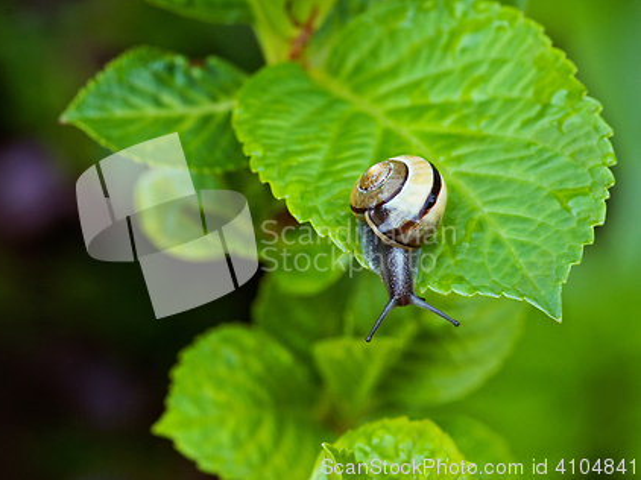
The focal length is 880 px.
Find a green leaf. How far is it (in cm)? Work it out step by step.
Pixel: (450, 122)
Edges: (265, 70), (605, 198)
Size in the image = √((605 − 265)² + (198 − 70)²) = 363 px
Physical size ≈ 7.8 cm
Distance = focal length × physical size ÷ size in the image = 880 × 7.8 ÷ 363 = 18.9 cm
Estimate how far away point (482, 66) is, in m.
0.195
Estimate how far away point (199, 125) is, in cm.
21.8
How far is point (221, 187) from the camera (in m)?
0.233
